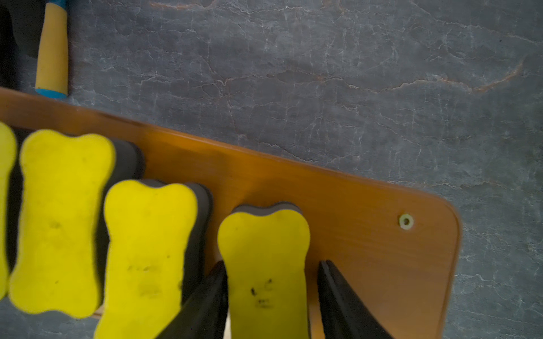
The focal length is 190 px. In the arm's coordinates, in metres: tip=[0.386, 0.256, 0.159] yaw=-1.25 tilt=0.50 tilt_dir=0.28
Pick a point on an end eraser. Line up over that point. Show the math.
End eraser: at (266, 264)
Where the gripper would land: (273, 273)
Error right in the image ≈ -0.003 m
Error up in the image ≈ 0.013 m
Image right, in the arm's axes = (cos(yaw), sin(yaw)) = (cos(-1.25), sin(-1.25)) = (0.315, -0.949)
Image up, in the arm's axes = (-sin(yaw), cos(yaw)) = (0.949, 0.315)
Move = error right × image right + error up × image up = -0.003 × (0.315, -0.949) + 0.013 × (0.949, 0.315) = (0.011, 0.007) m
Target = tip + move = (0.386, 0.256) + (0.011, 0.007) = (0.397, 0.263) m
Distance to move = √(0.011² + 0.007²) = 0.013 m
Lined up before moving (within 0.02 m)? 0.013 < 0.02, so yes
